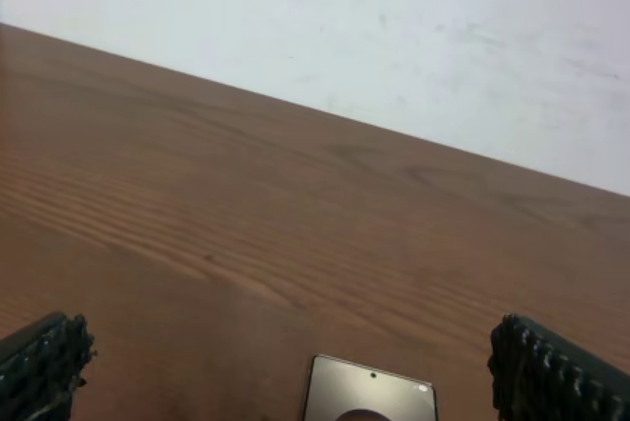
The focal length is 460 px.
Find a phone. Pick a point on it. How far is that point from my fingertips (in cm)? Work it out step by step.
Where the fingertips would meet: at (286, 340), depth ≈ 9.5 cm
Phone: at (364, 399), depth ≈ 26.4 cm
Forward = object depth - fingertip depth = 26.4 - 9.5 = 16.9 cm
Right of the fingertips ≈ 4.3 cm
Down from the fingertips ≈ 9.4 cm
Total distance = sqrt(forward^2 + right^2 + down^2) = sqrt(16.9^2 + 4.3^2 + 9.4^2) = 19.8 cm
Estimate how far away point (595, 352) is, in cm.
34.5
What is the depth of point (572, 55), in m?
0.536
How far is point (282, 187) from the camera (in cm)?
44.6
